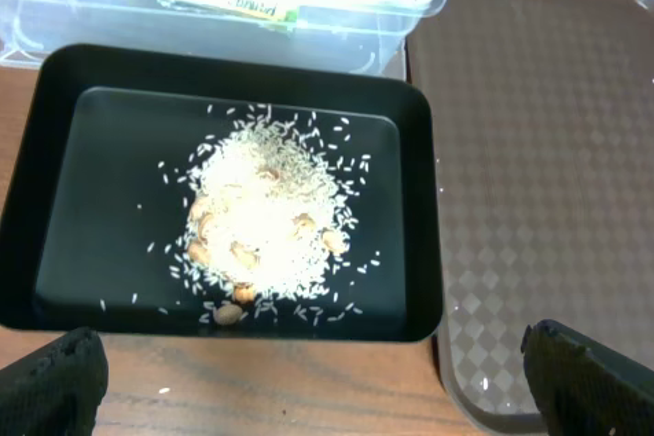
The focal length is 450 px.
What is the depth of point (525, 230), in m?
0.352
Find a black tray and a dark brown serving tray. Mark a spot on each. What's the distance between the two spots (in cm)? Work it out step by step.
Black tray: pixel (120, 117), depth: about 32.7 cm
Dark brown serving tray: pixel (592, 202), depth: about 37.0 cm
Offset in the image plane: about 38.1 cm
Depth offset = 37.0 - 32.7 = 4.3 cm
Straight-line distance = sqrt(offset in the image plane^2 + depth offset^2) = sqrt(38.1^2 + 4.3^2) = 38.3 cm
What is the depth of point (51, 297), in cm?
28.2
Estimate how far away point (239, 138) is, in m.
0.337
